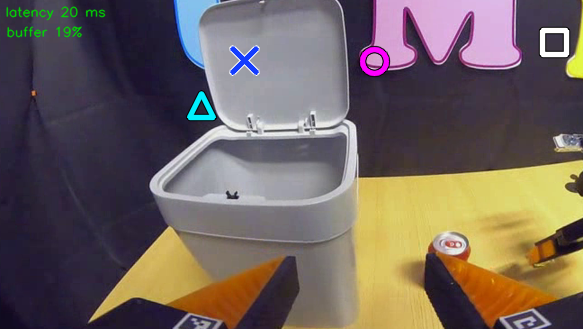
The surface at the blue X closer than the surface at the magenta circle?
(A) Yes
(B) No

(A)

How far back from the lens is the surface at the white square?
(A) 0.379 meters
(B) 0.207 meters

(A)

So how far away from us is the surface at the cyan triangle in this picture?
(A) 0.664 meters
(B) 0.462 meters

(A)

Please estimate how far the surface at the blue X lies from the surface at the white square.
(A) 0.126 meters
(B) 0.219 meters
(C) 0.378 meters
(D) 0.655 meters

(D)

